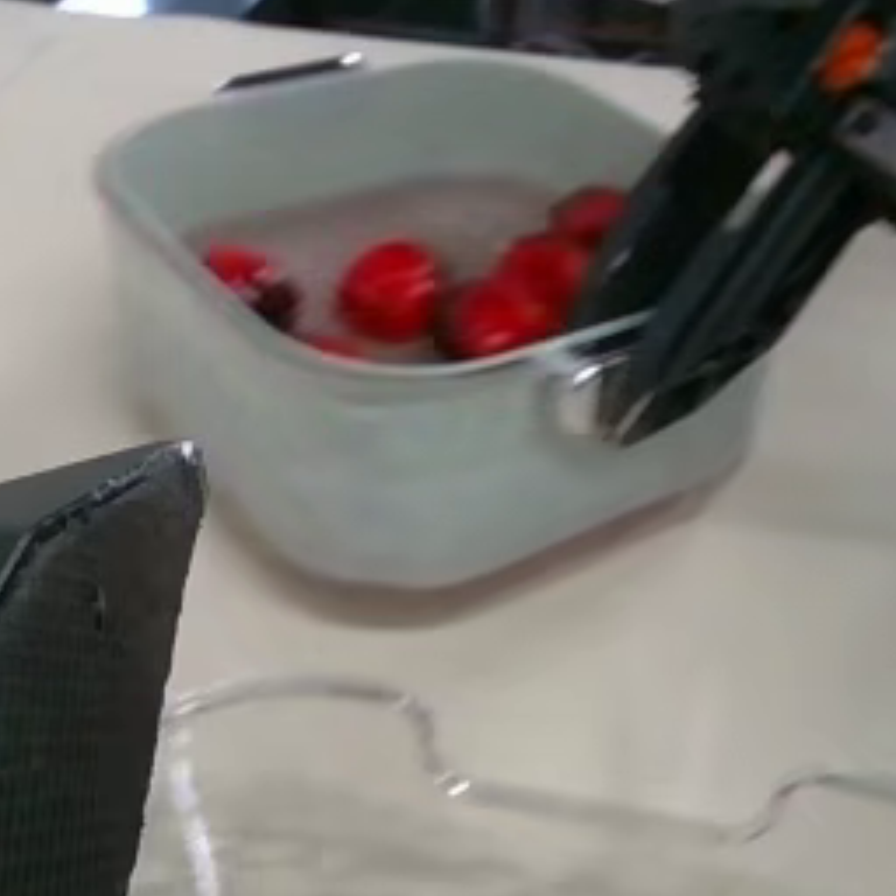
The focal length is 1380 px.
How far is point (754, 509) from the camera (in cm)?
37.7
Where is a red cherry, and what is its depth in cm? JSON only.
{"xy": [386, 299], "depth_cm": 38.3}
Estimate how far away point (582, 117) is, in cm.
42.1
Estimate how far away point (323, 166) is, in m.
0.42
